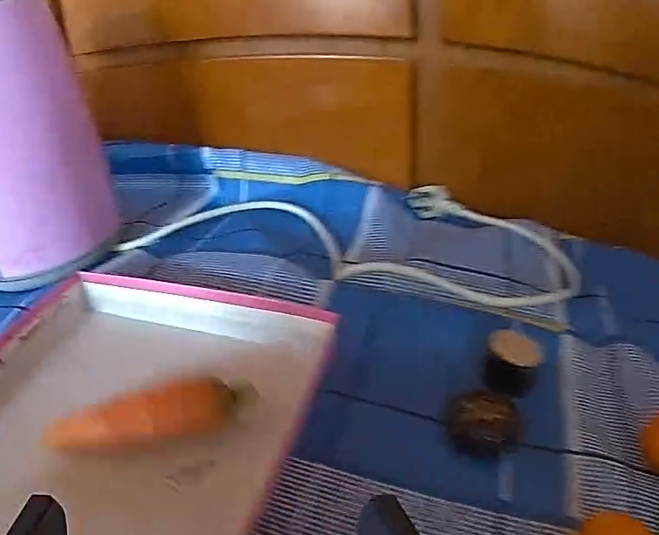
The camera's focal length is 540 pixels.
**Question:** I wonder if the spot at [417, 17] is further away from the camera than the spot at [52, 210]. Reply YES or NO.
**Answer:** YES.

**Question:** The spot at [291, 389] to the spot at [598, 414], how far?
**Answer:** 192mm.

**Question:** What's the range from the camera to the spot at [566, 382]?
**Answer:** 319mm.

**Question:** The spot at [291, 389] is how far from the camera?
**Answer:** 291mm.

